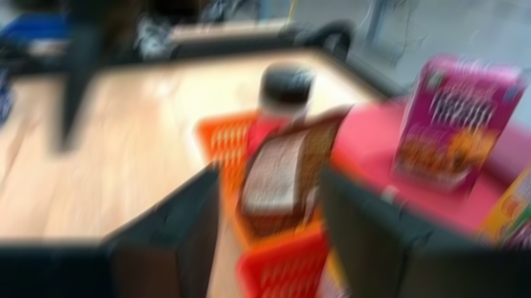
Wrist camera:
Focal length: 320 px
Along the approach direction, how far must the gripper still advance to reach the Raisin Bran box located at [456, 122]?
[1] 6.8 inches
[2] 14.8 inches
[1]
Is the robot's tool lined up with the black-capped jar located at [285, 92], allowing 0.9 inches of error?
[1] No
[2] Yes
[1]
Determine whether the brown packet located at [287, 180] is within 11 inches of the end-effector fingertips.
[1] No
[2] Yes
[2]
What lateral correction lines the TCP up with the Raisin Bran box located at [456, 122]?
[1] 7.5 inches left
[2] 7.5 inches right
[2]
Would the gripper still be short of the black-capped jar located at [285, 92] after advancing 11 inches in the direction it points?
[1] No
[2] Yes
[1]
